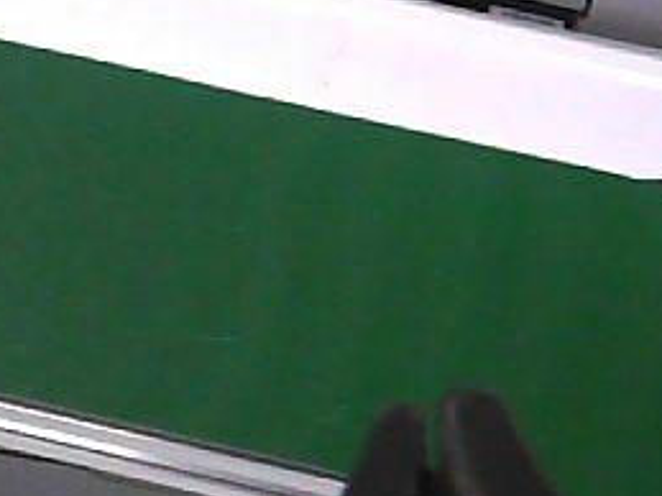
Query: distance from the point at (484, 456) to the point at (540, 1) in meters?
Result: Around 0.544 metres.
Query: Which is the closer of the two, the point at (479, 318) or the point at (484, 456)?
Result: The point at (484, 456).
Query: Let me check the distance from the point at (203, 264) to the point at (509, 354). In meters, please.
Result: Around 0.098 metres.
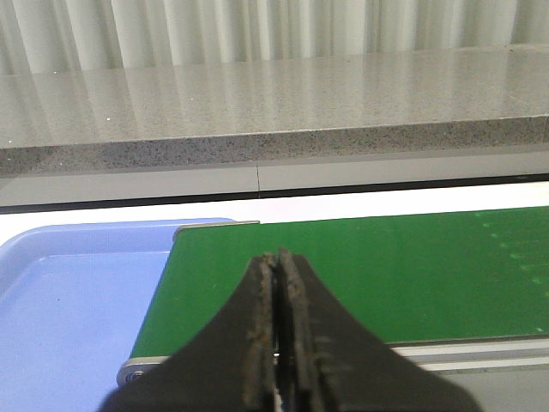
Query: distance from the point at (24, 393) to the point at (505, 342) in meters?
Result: Around 0.337 metres.
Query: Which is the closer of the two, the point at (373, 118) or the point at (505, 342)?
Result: The point at (505, 342).
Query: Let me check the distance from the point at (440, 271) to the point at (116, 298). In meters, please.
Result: Around 0.293 metres.
